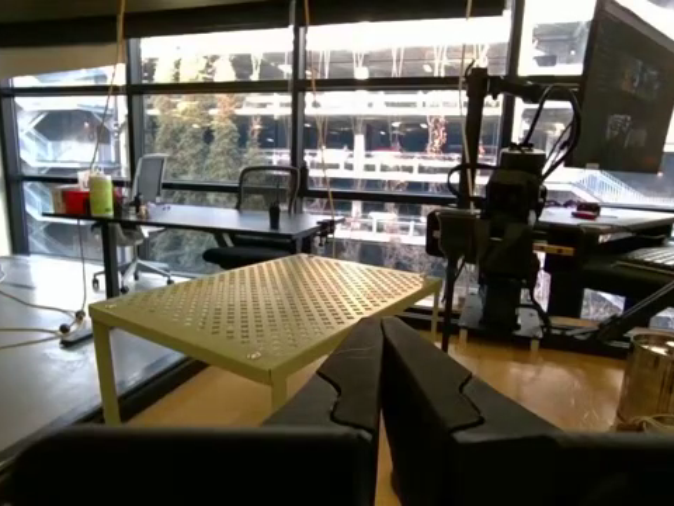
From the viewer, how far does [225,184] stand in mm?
3695

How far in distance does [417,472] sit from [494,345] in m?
0.684

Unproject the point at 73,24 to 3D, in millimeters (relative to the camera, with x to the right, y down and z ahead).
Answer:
(-2123, -1840, 3637)

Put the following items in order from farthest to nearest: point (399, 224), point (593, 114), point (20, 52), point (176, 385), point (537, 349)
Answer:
point (20, 52) > point (399, 224) > point (593, 114) > point (537, 349) > point (176, 385)

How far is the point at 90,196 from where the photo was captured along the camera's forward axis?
2.313 meters

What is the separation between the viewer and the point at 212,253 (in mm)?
2651

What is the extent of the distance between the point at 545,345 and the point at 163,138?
3.690 meters

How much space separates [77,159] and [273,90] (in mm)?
1897

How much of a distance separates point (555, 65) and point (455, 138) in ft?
2.435

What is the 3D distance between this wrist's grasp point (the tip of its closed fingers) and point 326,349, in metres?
0.244

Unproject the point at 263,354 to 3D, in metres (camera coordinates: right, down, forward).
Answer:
(-0.051, 0.070, 0.313)

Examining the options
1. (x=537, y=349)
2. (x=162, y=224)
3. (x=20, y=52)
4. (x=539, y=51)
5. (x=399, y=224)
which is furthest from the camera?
(x=20, y=52)

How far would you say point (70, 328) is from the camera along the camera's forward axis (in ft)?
9.228

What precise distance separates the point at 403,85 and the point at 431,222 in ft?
9.270

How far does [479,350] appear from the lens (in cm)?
68.4

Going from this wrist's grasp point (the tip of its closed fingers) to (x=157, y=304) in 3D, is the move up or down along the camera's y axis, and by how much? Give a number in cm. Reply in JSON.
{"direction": "down", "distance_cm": 2.7}

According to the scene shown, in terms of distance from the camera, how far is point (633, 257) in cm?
98.3

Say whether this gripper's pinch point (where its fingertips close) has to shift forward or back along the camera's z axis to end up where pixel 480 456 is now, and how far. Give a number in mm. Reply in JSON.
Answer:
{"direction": "back", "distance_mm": 61}

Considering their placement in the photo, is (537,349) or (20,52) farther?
(20,52)

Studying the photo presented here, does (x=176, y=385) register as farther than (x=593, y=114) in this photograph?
No

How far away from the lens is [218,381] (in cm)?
55.5

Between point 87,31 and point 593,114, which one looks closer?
point 593,114

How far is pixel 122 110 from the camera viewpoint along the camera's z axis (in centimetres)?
372.0

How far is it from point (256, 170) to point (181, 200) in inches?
40.62

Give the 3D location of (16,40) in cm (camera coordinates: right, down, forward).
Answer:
(-270.6, -179.4, 379.7)

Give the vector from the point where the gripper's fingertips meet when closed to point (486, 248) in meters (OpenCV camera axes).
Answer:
(0.169, -0.026, 0.434)

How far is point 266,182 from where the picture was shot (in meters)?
3.132
